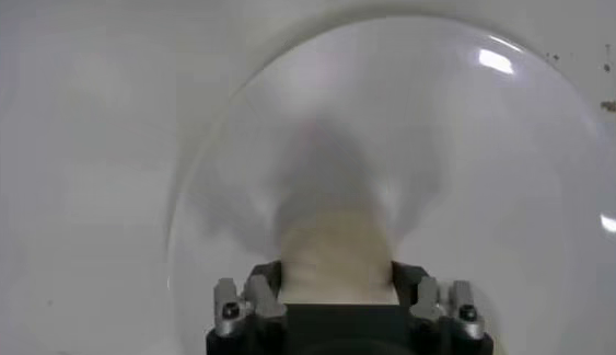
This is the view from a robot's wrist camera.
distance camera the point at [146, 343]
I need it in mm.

233

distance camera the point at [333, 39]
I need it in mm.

221

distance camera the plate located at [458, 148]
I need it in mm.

251

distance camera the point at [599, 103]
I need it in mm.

266

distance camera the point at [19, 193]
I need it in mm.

232

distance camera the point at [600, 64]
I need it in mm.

267

